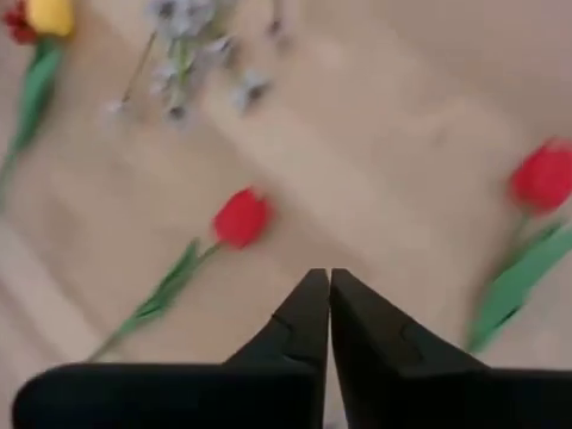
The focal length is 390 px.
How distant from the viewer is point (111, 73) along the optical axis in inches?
13.35

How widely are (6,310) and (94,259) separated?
0.101 meters

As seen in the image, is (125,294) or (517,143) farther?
(125,294)

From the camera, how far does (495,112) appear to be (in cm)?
26.7

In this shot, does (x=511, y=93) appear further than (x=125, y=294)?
No

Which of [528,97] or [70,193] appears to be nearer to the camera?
[528,97]

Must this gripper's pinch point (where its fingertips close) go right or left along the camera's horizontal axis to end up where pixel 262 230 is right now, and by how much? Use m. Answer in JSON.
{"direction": "left", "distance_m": 0.031}

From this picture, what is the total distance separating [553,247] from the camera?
0.747ft

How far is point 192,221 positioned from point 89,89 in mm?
155

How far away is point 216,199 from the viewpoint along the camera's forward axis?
0.309 metres

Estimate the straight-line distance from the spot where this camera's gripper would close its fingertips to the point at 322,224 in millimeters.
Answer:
181

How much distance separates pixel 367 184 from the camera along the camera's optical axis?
28.3 centimetres

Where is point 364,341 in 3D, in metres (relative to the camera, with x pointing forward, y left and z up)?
(0.071, -0.015, -0.024)

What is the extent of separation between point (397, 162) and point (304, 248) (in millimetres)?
94

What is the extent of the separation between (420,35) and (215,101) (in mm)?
166

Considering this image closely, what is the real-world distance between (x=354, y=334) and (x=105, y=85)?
1.126ft

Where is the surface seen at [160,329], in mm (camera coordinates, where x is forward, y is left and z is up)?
(312, 102, -93)

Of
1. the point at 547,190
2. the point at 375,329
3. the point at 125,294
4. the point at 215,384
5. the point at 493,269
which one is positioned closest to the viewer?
the point at 215,384

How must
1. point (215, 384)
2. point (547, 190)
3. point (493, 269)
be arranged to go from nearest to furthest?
point (215, 384) → point (547, 190) → point (493, 269)

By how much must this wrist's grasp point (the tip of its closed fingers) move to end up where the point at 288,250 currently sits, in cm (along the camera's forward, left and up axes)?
(18.4, 1.1, -0.9)

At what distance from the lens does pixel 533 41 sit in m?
0.265

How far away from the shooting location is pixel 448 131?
10.76 inches

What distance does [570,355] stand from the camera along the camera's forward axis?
0.808ft

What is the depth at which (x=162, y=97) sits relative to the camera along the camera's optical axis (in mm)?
326

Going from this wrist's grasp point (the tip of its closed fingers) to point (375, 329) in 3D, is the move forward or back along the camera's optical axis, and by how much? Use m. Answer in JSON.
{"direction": "back", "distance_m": 0.040}

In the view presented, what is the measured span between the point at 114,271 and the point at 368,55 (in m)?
0.269

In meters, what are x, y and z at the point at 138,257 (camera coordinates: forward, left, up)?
(0.320, 0.122, -0.036)
